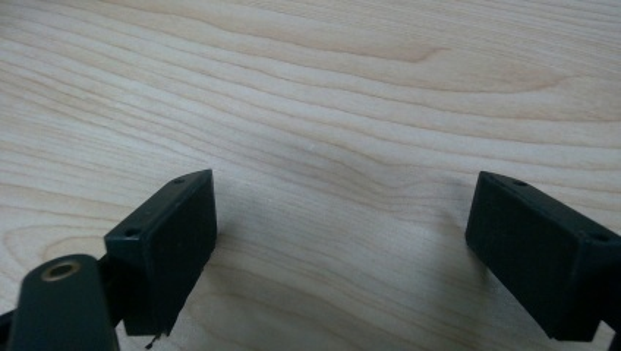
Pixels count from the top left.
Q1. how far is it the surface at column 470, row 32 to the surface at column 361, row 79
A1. 2.4 inches

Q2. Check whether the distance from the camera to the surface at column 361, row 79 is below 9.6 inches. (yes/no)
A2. Yes

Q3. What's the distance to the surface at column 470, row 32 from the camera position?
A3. 5.8 inches

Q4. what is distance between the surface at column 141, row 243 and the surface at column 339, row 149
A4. 3.0 inches

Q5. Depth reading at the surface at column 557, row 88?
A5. 5.2 inches

